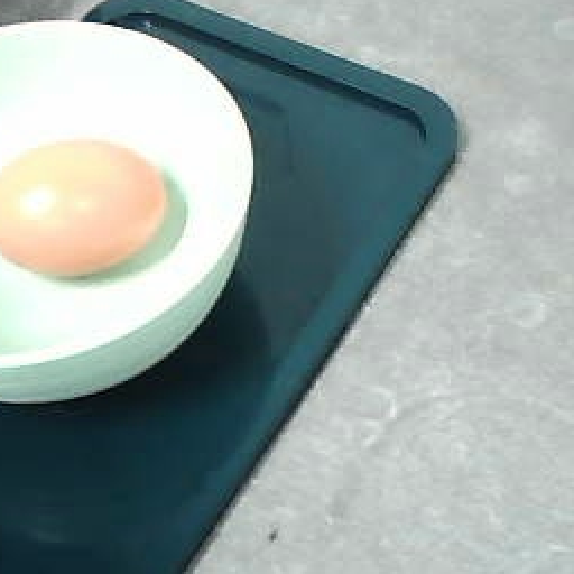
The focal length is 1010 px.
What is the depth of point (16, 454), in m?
0.319
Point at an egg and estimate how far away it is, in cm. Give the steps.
Pixel: (72, 209)
Endpoints: (75, 140), (75, 276)
Size in the image = 276 - 140 = 136 px
Physical size ~ 4.5 cm
Distance = focal length * physical size / size in the image = 1010 * 4.5 / 136 = 33.4 cm
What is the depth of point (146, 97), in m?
0.339
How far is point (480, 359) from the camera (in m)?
0.335
